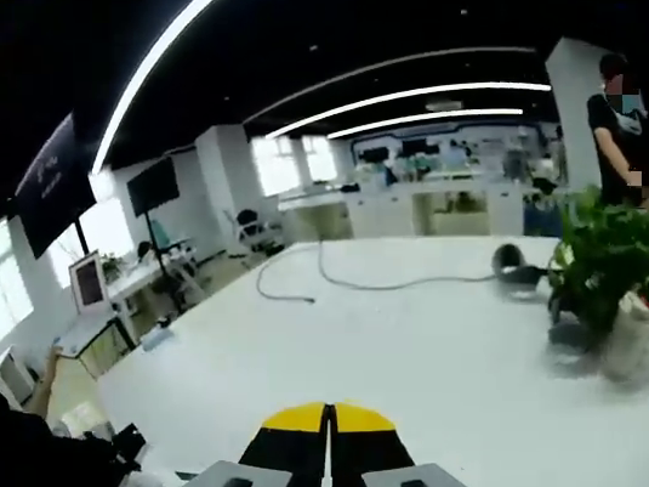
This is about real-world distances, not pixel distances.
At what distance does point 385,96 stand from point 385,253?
12.569 ft

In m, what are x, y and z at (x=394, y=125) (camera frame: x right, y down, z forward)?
(1.342, -2.335, 4.523)

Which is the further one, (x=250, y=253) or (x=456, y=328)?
(x=250, y=253)

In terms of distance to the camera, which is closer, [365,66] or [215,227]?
[365,66]

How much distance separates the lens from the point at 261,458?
5.3 centimetres

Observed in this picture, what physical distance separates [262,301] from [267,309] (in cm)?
6.5

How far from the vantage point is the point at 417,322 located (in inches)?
19.82

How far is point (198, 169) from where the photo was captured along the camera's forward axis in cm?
405.0

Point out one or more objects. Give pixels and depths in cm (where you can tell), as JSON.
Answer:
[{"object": "white table", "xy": [422, 354], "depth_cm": 41.0}, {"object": "potted plant", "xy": [612, 275]}, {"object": "person", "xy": [616, 123]}, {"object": "dark cable", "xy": [380, 288]}]

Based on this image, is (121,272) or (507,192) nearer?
(507,192)

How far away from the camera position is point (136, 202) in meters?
1.640

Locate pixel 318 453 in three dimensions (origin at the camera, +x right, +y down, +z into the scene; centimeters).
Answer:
(-0.2, 6.1, 5.7)

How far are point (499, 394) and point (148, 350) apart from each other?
0.891 meters

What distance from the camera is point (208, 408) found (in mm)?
370

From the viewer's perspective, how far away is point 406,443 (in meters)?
0.247

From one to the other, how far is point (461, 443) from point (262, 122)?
197.32 inches

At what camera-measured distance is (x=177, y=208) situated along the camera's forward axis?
147.69 inches

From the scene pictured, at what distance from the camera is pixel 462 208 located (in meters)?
2.907
